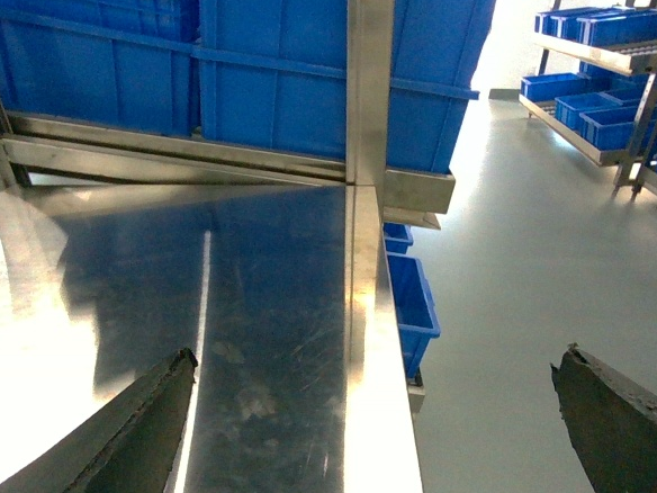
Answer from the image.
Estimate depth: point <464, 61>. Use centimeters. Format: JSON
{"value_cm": 73.6}
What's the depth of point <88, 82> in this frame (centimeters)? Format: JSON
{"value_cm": 82.9}
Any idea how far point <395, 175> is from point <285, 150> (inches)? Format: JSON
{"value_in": 8.0}
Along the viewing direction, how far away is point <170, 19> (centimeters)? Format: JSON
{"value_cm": 77.7}
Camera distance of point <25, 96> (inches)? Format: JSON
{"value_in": 33.5}
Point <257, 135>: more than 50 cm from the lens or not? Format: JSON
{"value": true}
